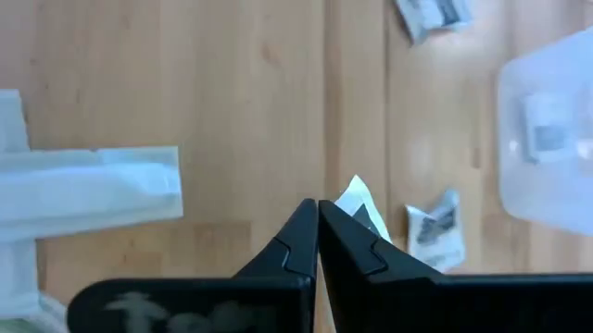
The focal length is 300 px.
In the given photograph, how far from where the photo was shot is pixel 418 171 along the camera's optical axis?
20.2cm

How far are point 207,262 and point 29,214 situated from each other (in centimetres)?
7.6

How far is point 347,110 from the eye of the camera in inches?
7.12

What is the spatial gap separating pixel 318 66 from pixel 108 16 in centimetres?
10.5

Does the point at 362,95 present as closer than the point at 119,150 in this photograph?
No

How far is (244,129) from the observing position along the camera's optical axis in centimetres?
15.7

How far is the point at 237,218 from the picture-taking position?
155mm

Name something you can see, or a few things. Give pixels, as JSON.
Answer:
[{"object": "white square packet", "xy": [357, 205]}]

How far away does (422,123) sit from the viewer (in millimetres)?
203

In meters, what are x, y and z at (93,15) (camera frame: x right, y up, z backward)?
(-0.089, 0.066, -0.131)

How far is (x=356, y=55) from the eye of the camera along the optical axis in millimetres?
183

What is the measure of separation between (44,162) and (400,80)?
0.195 meters

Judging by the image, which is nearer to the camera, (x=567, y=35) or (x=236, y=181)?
(x=236, y=181)

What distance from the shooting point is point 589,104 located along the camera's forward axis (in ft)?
0.575

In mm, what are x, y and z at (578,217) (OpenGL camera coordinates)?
(175, -32, -184)

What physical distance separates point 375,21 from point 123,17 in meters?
0.141

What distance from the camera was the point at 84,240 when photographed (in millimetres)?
129
